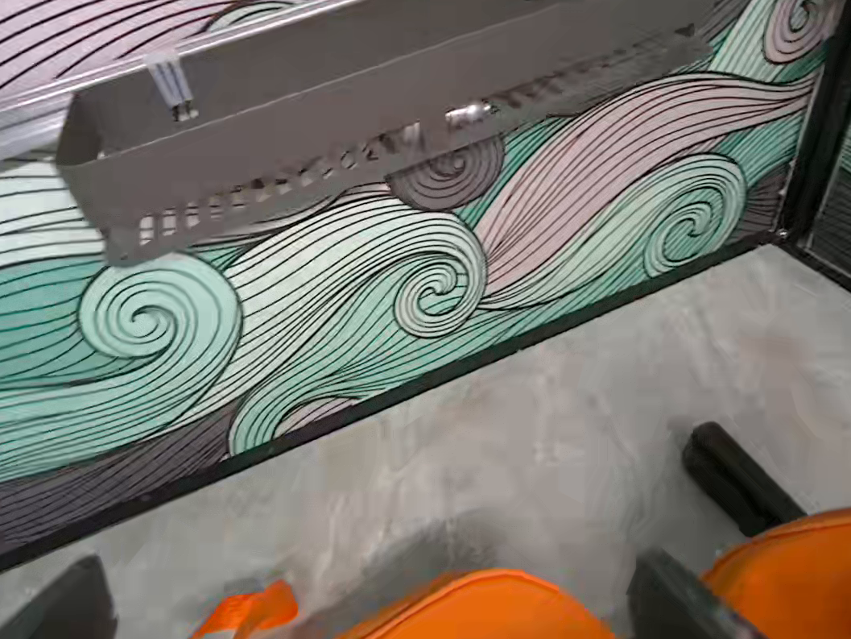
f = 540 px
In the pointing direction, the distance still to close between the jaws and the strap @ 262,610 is 0.22 m.
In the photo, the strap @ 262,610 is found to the left of the gripper.
